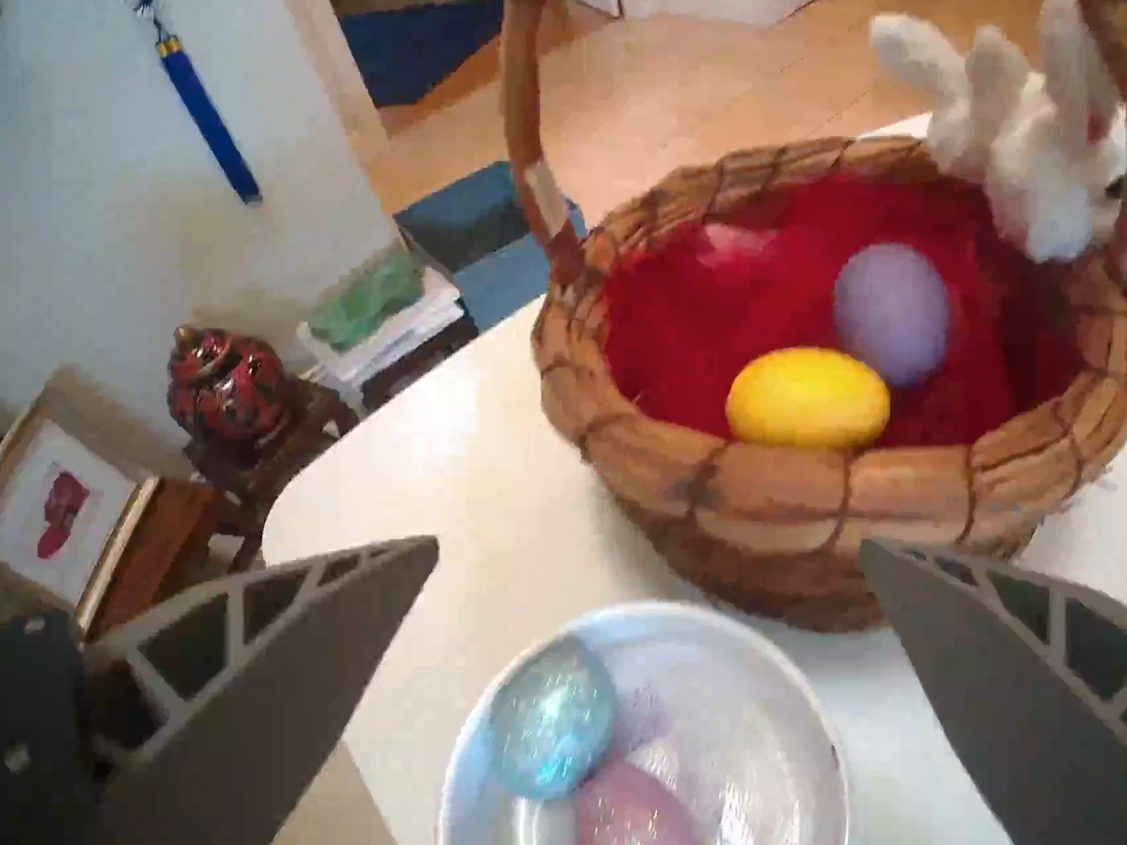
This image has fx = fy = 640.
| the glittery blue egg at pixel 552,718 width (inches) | 2 |
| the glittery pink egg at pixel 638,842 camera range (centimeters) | 19 |
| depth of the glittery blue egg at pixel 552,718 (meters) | 0.21 |
